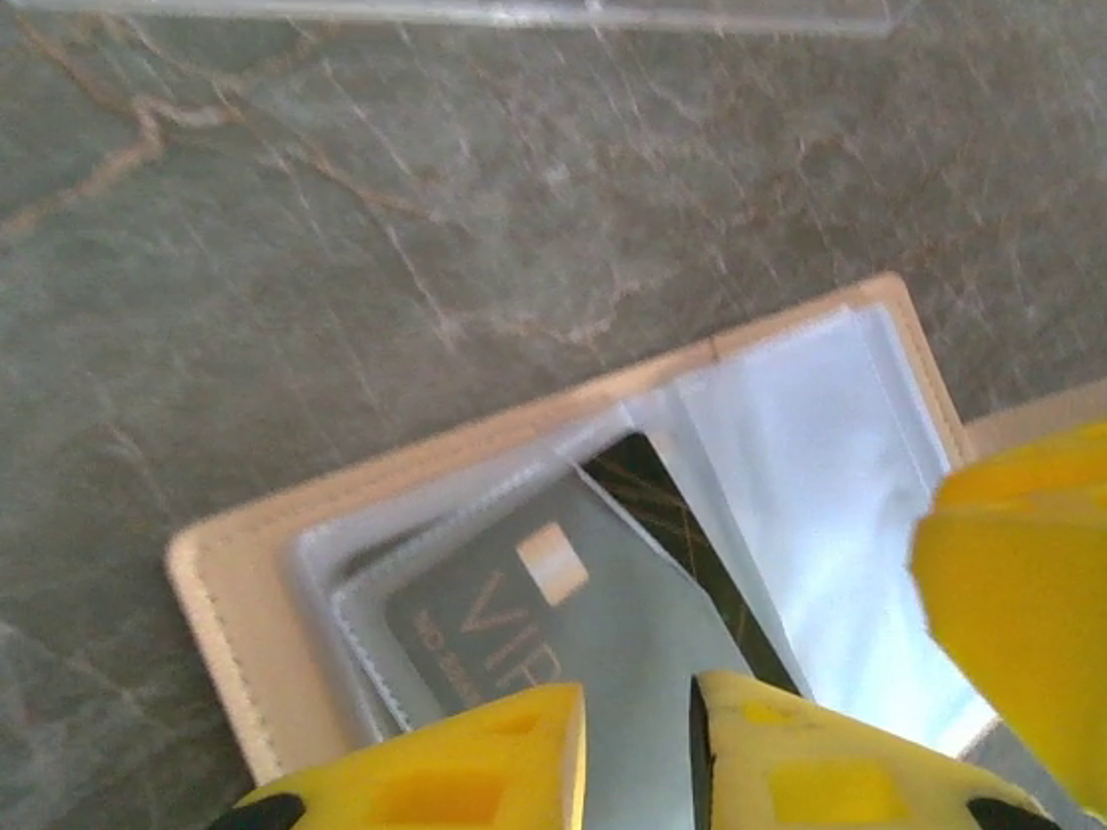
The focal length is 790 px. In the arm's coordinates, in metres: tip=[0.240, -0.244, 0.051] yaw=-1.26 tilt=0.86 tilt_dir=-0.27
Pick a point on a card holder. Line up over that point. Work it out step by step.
Card holder: pixel (220, 584)
Spot straight below the gripper: (506, 689)
Error right in the picture ≈ -0.044 m
Error up in the picture ≈ 0.016 m
Picture right, in the arm's axes = (cos(yaw), sin(yaw)) = (cos(-1.26), sin(-1.26)) = (0.306, -0.952)
Picture up, in the arm's axes = (-sin(yaw), cos(yaw)) = (0.952, 0.306)
Move = error right × picture right + error up × picture up = -0.044 × (0.306, -0.952) + 0.016 × (0.952, 0.306) = (0.002, 0.047) m
New position = tip + move = (0.240, -0.244) + (0.002, 0.047) = (0.242, -0.197) m
Distance to move = √(0.002² + 0.047²) = 0.047 m
Lined up already (within 0.02 m)? 0.047 ≥ 0.02, so no
